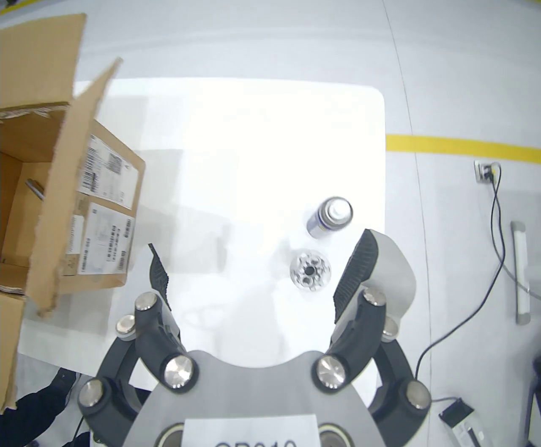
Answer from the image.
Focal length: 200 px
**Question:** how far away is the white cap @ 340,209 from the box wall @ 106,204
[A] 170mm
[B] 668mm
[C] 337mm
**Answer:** [C]

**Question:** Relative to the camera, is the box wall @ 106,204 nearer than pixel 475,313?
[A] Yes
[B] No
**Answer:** [A]

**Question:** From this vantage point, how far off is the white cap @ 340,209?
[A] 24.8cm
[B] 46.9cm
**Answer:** [A]

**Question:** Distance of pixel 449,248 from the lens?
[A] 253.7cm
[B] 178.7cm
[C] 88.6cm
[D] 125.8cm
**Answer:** [C]

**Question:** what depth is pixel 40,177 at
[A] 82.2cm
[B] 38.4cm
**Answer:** [B]

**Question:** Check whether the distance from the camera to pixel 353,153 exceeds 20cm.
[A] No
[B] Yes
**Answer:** [B]

